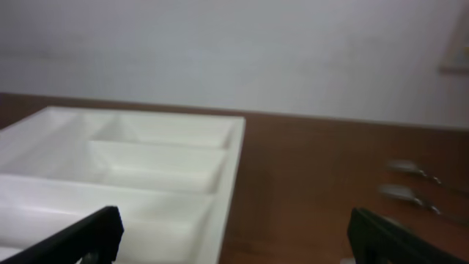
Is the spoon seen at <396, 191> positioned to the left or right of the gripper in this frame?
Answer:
Right
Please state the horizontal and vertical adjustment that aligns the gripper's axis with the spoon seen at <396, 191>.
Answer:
25.3 centimetres to the right, then 16.6 centimetres down
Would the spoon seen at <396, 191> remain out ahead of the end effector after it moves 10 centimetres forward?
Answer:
Yes
